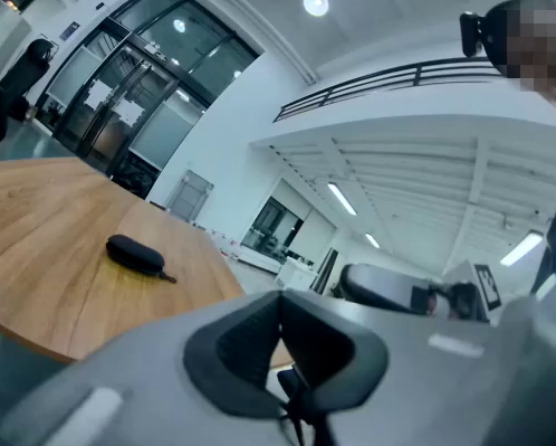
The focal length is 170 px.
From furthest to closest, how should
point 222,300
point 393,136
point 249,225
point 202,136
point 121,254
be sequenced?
point 249,225 > point 202,136 > point 393,136 > point 222,300 > point 121,254

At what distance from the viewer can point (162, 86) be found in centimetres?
226.2

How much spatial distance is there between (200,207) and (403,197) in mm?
3536

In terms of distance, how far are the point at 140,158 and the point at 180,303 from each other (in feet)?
11.74

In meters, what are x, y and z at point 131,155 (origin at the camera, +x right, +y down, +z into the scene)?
(-2.821, -1.235, 2.442)

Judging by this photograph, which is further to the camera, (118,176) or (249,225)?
(249,225)

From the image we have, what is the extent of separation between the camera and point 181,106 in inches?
104.08

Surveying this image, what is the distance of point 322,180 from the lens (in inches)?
138.81

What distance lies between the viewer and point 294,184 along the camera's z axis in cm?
414.5

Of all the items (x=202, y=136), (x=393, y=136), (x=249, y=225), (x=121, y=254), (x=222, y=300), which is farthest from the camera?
(x=249, y=225)

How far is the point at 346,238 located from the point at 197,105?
5.70 meters

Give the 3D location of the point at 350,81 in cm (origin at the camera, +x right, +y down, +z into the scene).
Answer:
(110.9, -211.9, 192.7)

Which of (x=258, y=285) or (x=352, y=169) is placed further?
(x=258, y=285)

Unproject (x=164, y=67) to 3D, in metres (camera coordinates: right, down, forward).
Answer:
(-2.223, -2.992, 2.099)

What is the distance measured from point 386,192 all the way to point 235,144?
9.651 ft

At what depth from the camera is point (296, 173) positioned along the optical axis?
160.03 inches

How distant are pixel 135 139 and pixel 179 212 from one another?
5.641ft

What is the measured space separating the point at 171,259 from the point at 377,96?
6.818 feet

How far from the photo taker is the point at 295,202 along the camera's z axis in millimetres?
4629

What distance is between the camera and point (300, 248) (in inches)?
205.29

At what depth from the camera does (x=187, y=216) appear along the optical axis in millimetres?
2975

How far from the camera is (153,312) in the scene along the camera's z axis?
0.27 meters
